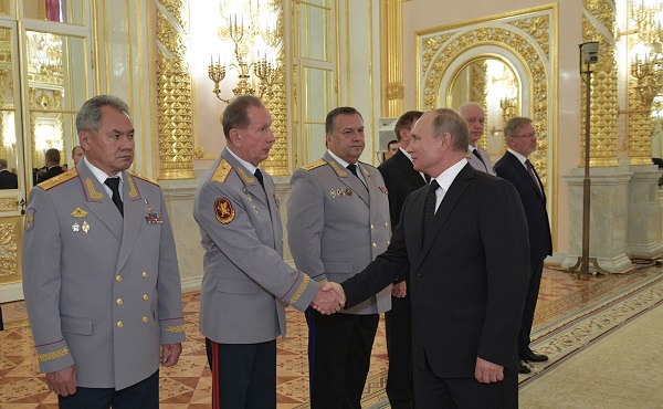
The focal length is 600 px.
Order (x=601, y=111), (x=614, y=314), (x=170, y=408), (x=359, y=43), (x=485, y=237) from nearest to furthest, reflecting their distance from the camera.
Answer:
(x=485, y=237) → (x=170, y=408) → (x=614, y=314) → (x=601, y=111) → (x=359, y=43)

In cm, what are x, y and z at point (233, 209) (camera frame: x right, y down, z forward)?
(-36, 2, 221)

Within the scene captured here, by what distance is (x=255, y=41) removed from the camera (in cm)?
706

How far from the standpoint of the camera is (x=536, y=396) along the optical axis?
346 centimetres

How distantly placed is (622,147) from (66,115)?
682 cm

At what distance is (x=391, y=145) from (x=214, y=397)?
239 cm

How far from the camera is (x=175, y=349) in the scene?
2.13m

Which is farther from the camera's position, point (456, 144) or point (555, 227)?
point (555, 227)

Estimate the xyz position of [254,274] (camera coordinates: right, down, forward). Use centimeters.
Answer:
(-28, 26, 219)

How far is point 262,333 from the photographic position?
2.28 m

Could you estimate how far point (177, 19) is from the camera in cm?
643

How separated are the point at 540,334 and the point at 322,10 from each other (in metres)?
5.83

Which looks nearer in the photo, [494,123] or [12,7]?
[12,7]

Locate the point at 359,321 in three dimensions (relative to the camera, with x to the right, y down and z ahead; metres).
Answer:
(0.13, 0.53, 2.71)

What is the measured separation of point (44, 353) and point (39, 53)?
204 inches

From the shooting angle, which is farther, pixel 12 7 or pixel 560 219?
pixel 560 219

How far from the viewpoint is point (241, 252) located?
7.15 ft

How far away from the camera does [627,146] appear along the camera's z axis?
7.95 meters

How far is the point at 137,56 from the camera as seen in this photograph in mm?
6211

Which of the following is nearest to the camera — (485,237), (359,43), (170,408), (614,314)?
(485,237)

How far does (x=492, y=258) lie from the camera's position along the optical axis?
1932 millimetres

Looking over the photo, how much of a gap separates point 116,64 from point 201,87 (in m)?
0.96

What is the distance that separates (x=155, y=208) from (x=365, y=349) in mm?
1193
